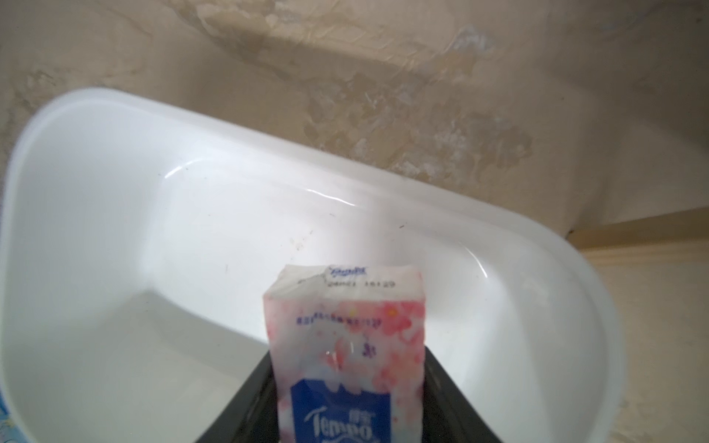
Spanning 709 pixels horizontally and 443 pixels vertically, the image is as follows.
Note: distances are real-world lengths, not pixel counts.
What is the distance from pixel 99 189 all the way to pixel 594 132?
0.27 meters

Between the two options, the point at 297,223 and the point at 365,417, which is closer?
the point at 365,417

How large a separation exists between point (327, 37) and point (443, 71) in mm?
70

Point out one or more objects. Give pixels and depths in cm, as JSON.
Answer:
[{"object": "white storage box", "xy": [115, 172], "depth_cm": 14.1}]

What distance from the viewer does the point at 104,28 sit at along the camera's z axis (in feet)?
0.56

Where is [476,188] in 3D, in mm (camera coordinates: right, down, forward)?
(72, -16, 141)

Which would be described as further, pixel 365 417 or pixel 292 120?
pixel 292 120

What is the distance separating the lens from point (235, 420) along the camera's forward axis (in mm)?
61

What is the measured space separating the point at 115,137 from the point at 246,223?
0.251 feet

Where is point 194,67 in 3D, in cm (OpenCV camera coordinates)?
(-10.1, -9.2, 16.2)

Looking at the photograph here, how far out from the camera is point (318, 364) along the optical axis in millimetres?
71

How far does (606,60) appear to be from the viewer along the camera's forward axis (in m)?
0.13

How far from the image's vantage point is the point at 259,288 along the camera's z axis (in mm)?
163

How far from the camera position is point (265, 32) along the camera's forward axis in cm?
15.3

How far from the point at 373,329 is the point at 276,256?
10.6 cm

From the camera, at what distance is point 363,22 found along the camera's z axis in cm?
14.4

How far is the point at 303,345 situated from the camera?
0.07m

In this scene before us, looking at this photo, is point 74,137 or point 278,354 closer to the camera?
point 278,354
